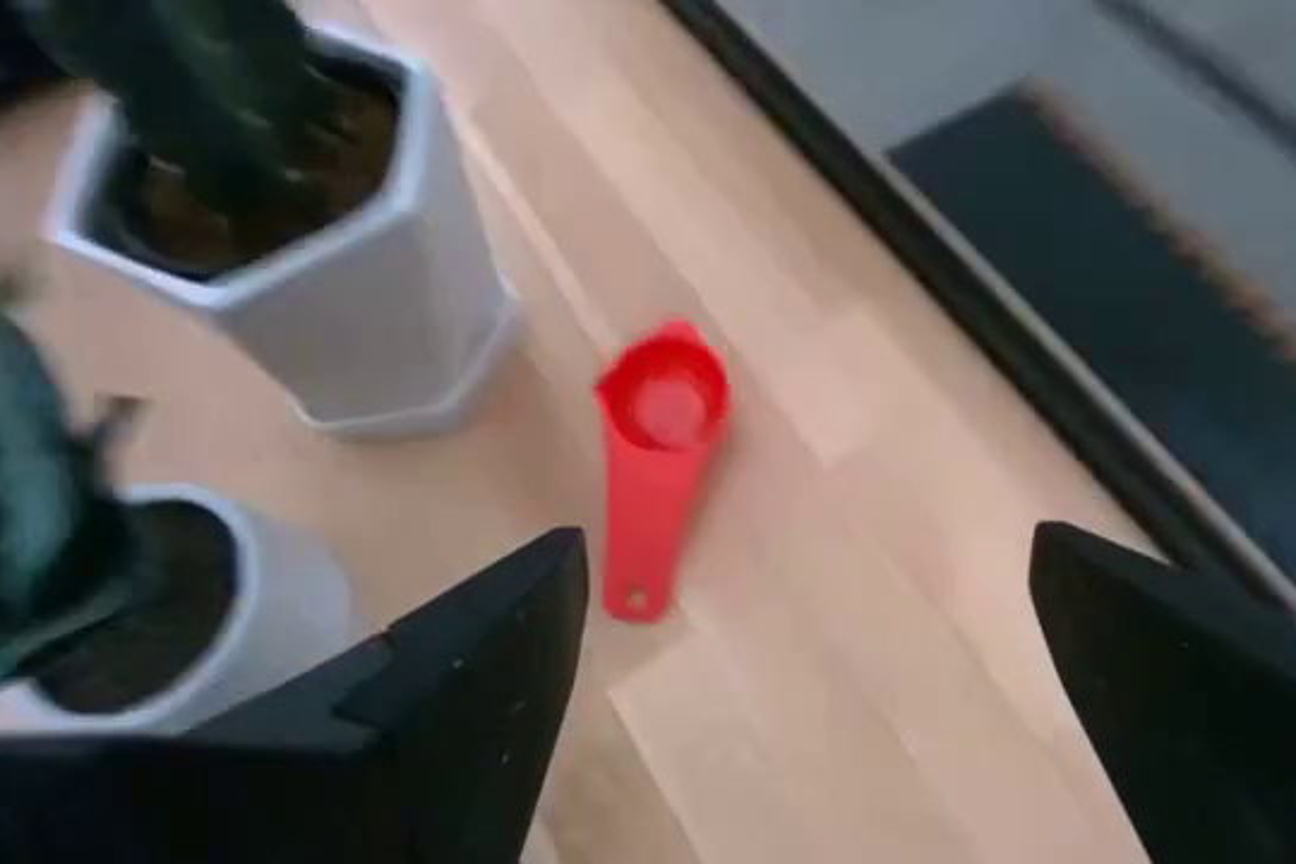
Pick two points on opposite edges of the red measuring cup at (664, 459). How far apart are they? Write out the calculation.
True size ≈ 12.3 cm
Endpoints: (660, 330), (669, 601)
Size in the image = √((669 - 660)² + (601 - 330)²) = 271 px
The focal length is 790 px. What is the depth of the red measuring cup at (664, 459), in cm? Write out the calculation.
Depth = focal length × true size / size in the image = 790 × 12.3 / 271 = 35.9 cm
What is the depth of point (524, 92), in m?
0.47
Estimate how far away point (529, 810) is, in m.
0.09
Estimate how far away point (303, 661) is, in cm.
31.8
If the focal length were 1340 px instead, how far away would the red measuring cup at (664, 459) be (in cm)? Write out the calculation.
Depth = focal length × true size / size in the image = 1340 × 12.3 / 271 = 60.8 cm
